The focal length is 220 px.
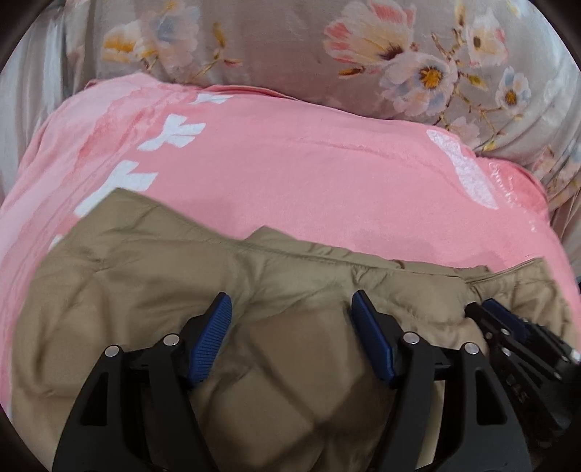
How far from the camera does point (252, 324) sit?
10.5 centimetres

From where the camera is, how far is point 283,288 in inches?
4.85

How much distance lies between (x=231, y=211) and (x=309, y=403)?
0.186 metres

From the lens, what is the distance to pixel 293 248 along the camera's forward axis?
0.153m

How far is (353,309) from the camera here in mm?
108

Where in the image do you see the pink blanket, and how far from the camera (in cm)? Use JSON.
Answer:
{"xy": [309, 163], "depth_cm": 28.5}

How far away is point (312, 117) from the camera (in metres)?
0.375

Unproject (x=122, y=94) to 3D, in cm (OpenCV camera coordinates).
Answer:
(-35.1, -29.4, 29.6)

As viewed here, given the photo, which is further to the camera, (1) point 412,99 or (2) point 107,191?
(1) point 412,99

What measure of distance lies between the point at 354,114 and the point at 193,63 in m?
0.415

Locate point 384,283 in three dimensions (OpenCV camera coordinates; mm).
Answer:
(60, 30, 132)

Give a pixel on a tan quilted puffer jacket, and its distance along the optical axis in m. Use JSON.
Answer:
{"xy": [145, 291], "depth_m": 0.101}

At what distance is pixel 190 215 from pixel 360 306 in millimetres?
180

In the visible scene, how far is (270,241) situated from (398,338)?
0.108 meters

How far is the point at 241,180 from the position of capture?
251 mm

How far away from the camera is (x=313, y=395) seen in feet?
0.253

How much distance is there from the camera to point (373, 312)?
0.305 ft

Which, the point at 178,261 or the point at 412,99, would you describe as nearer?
the point at 178,261

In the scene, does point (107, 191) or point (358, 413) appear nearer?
point (358, 413)
